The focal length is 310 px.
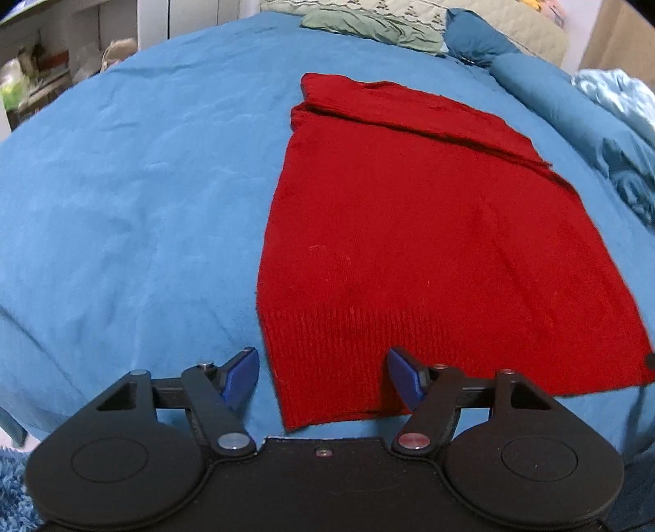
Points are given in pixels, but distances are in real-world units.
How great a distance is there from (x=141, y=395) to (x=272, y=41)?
2.823 feet

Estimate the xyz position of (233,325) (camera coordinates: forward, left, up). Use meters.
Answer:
(0.152, 0.047, -0.020)

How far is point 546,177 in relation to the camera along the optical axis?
366 mm

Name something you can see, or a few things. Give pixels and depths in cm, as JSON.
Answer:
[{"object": "red knit sweater", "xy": [430, 228], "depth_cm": 22.2}, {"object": "blue bed sheet", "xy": [122, 196], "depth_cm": 19.1}, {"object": "green pillow", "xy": [368, 29], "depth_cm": 92.5}, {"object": "blue pillow", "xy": [475, 44], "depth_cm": 100.3}]

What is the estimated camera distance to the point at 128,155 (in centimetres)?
22.4

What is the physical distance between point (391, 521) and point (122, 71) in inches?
26.13

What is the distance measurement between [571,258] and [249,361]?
1.073 ft

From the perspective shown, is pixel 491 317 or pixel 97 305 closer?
pixel 97 305

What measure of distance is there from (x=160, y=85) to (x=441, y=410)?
0.515 metres

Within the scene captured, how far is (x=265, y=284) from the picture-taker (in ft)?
0.538

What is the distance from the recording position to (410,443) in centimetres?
6.0

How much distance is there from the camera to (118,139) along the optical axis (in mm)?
239

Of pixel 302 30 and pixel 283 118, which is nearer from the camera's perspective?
pixel 283 118

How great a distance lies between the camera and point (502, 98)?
27.32 inches

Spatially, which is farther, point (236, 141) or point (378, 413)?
point (236, 141)

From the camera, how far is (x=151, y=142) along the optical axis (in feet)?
0.792

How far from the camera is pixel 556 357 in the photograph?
170 millimetres

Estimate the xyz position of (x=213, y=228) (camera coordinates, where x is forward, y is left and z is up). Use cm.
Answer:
(18.9, 7.3, 3.8)
